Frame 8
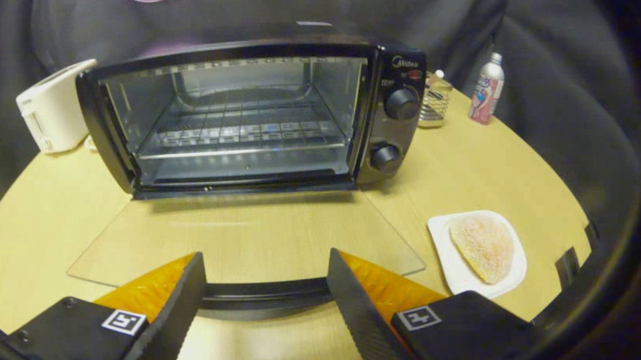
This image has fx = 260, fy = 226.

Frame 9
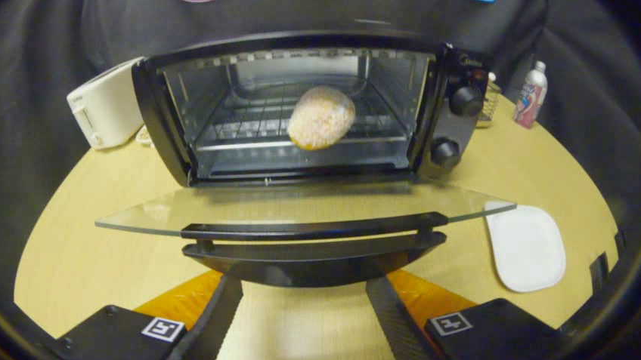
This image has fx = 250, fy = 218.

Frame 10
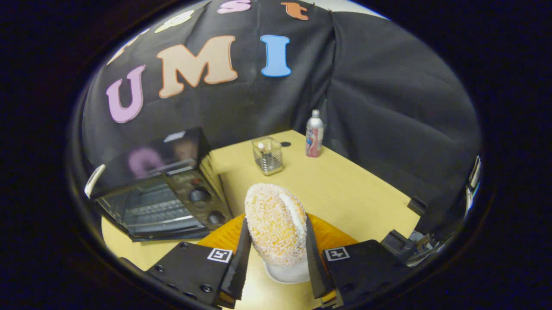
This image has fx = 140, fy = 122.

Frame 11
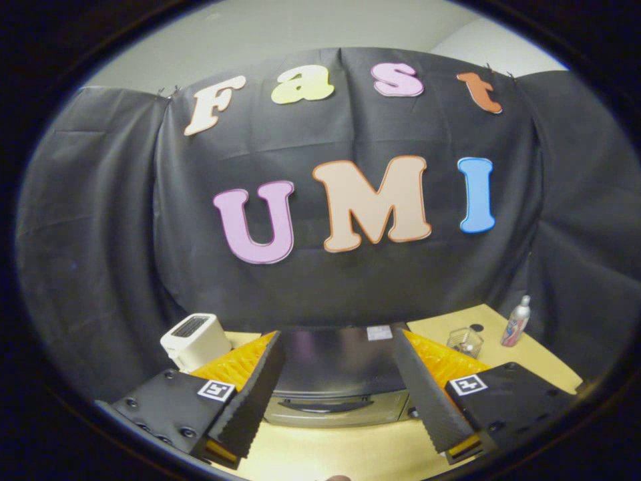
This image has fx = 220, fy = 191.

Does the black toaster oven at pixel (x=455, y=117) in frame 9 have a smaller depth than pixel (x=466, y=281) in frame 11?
Yes.

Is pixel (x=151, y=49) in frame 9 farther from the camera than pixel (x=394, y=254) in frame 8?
Yes.

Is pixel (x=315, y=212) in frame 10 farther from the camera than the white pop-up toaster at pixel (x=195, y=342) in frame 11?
No.

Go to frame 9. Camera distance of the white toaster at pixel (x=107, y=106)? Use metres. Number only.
0.315

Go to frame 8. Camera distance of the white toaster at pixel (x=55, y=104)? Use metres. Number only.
0.253

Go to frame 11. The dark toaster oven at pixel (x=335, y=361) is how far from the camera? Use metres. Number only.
0.339

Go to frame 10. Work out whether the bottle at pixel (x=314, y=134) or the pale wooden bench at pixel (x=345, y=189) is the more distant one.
bottle

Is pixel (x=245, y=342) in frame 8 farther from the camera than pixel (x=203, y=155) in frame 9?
No.

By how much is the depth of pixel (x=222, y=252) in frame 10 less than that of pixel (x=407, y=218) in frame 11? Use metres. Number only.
0.588

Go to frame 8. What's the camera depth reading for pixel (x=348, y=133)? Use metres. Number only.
0.295

